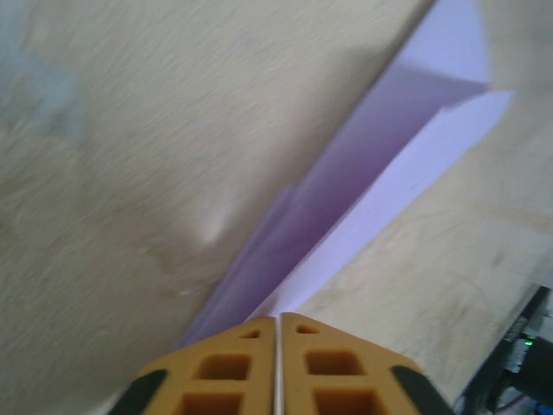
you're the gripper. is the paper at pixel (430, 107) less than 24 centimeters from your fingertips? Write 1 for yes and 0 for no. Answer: 1
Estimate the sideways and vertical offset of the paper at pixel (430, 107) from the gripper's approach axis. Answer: right: 6.4 centimeters and up: 4.7 centimeters
